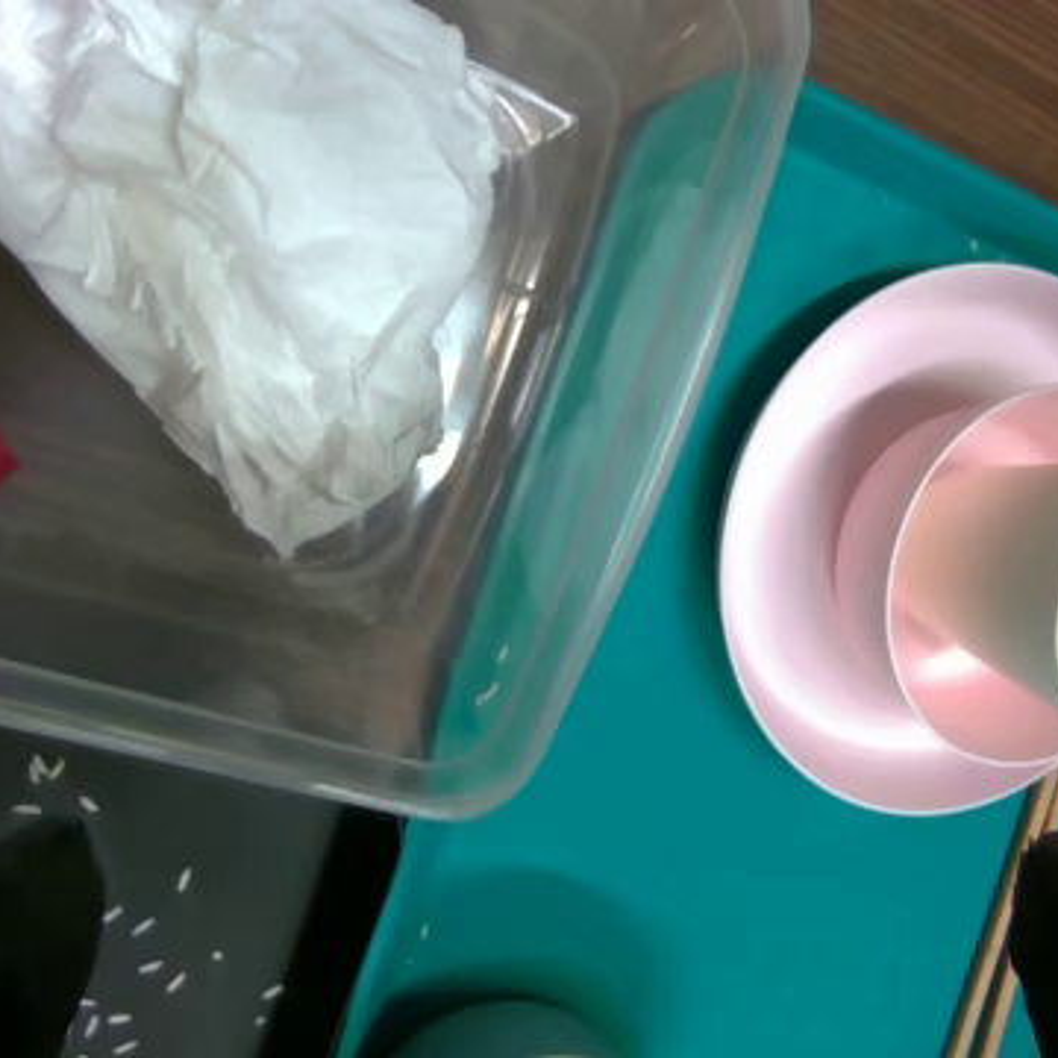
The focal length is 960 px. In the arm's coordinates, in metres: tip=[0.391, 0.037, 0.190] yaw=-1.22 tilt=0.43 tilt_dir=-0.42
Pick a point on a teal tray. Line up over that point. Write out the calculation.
Teal tray: at (739, 915)
Going straight down, the gripper lands at: (358, 549)
Error right in the picture ≈ 0.132 m
Error up in the picture ≈ -0.140 m
Picture right, in the arm's axes = (cos(yaw), sin(yaw)) = (cos(-1.22), sin(-1.22)) = (0.344, -0.939)
Picture up, in the arm's axes = (-sin(yaw), cos(yaw)) = (0.939, 0.344)
Move = error right × picture right + error up × picture up = 0.132 × (0.344, -0.939) + (-0.140) × (0.939, 0.344) = (-0.086, -0.172) m
Goal = tip + move = (0.391, 0.037) + (-0.086, -0.172) = (0.305, -0.135) m
Length of the move = √((-0.086)² + (-0.172)²) = 0.192 m
Lined up to begin with (within 0.02 m)? 0.192 ≥ 0.02, so no
